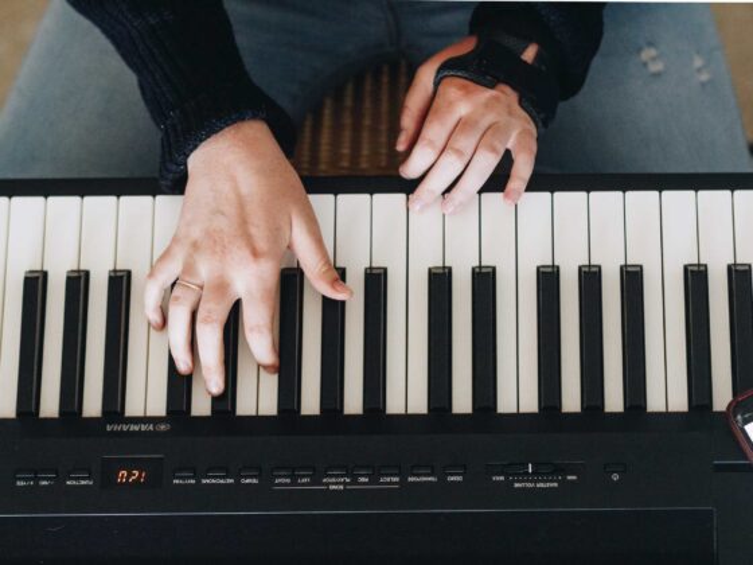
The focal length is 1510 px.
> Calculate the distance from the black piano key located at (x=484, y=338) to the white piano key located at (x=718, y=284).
About 15.8 centimetres
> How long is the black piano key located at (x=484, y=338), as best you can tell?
About 9.3 centimetres
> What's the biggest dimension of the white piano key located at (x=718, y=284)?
About 14.3 centimetres
